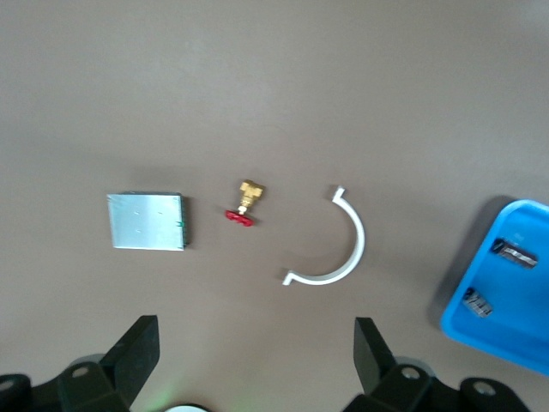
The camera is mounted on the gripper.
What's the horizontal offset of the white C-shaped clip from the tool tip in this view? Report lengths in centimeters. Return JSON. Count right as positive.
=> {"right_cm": 9.0}
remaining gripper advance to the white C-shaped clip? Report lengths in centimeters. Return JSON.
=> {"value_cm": 41.6}
